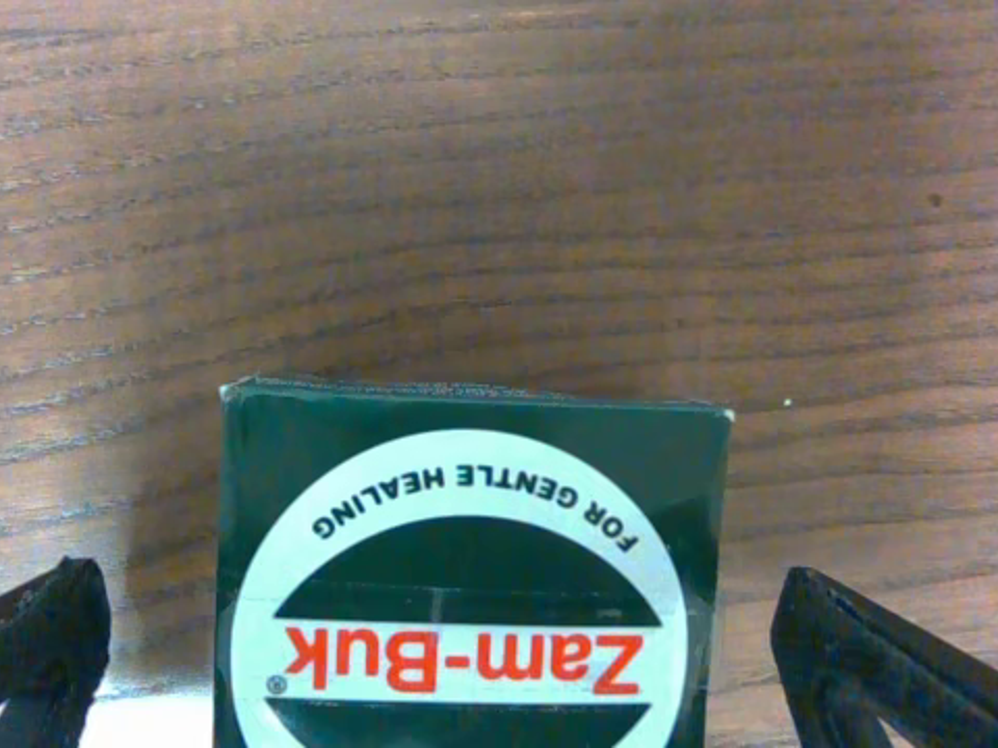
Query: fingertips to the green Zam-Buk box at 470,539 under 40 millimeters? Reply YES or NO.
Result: YES.
